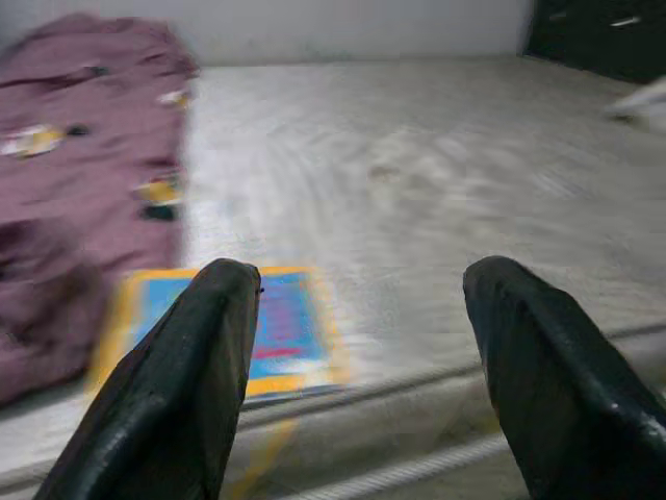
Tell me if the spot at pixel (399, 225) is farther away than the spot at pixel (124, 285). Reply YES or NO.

YES

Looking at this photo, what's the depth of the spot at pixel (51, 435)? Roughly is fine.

About 29cm

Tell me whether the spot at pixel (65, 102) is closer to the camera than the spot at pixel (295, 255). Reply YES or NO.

NO

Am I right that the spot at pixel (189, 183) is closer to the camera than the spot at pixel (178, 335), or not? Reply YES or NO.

NO

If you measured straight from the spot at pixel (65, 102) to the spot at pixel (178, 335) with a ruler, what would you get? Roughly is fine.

About 102cm

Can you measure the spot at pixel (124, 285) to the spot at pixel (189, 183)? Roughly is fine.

About 27cm

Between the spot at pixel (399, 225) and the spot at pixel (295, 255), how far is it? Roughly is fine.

About 14cm

